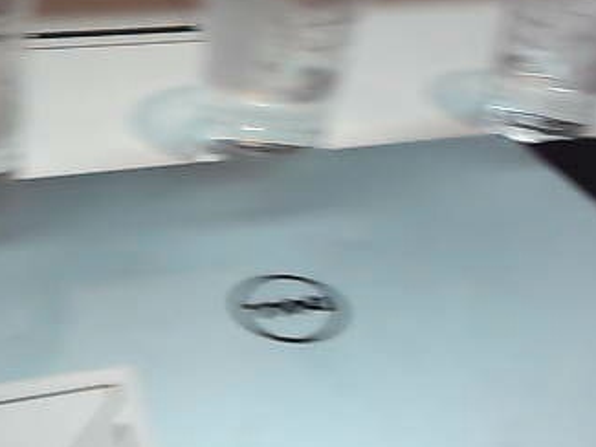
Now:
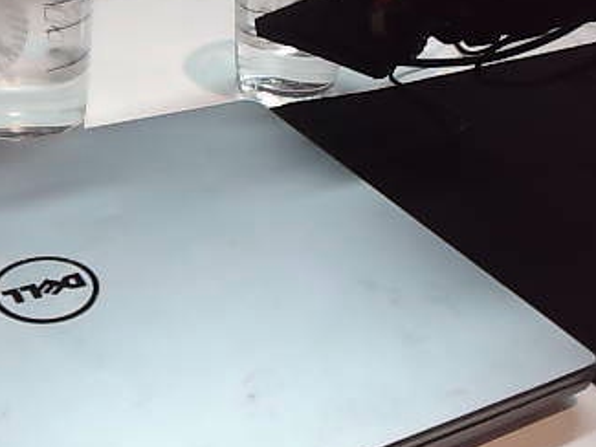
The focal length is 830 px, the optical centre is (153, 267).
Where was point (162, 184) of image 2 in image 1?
[411, 215]
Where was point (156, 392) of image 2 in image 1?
[408, 434]
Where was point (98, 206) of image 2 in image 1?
[344, 230]
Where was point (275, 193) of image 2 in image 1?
[538, 237]
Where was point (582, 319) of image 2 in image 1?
out of view
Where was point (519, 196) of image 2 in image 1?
out of view
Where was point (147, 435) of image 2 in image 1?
out of view
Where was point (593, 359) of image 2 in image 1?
out of view
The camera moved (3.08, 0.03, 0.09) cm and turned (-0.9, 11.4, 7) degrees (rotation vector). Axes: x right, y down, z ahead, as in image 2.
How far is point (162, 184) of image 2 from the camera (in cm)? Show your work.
Same point in image 1: (411, 215)
Lens distortion: small
Corrected for the turn = (411, 215) rotated by (0.9, -11.4, -7) degrees = (230, 184)
Parallax in x = 230 - 162 = 68 px
Pixels from centre = 230 - 153 = 77 px
Depth = (focal length × move right - pixels from centre × move ahead) / parallax = (830 × 3.08 - 77 × 0.09) / 68 = (2556.4 - 6.93) / 68 = 2549.47 / 68 = 37.5 cm
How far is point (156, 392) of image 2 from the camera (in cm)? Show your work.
Same point in image 1: (408, 434)
Lens distortion: small
Corrected for the turn = (408, 434) rotated by (0.9, -11.4, -7) degrees = (252, 393)
Parallax in x = 252 - 156 = 96 px
Pixels from centre = 252 - 153 = 99 px
Depth = (focal length × move right - pixels from centre × move ahead) / parallax = (830 × 3.08 - 99 × 0.09) / 96 = (2556.4 - 8.91) / 96 = 2547.49 / 96 = 26.5 cm
